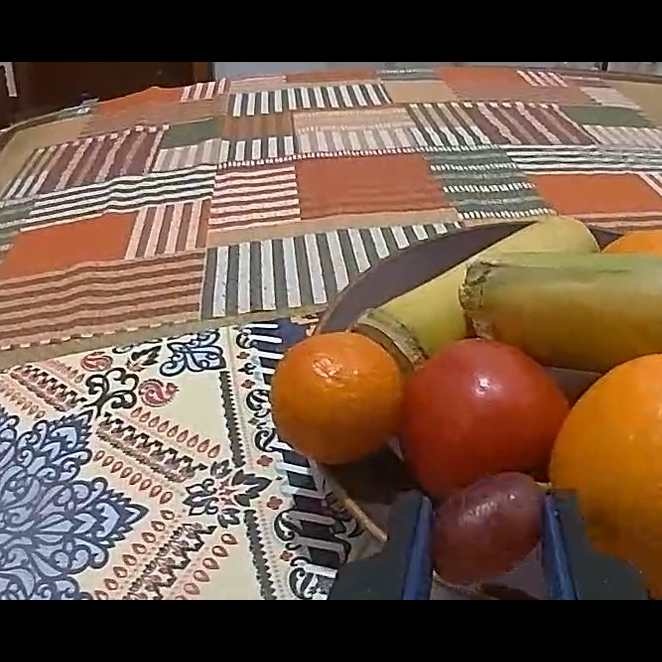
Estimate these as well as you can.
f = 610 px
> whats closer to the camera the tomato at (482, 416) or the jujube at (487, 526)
the jujube
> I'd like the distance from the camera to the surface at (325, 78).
approximately 115.9 centimetres
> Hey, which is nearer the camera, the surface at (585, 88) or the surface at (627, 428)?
the surface at (627, 428)
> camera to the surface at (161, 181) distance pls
approximately 82.1 centimetres
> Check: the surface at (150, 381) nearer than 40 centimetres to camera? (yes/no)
yes
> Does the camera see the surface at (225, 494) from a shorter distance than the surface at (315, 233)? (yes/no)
yes
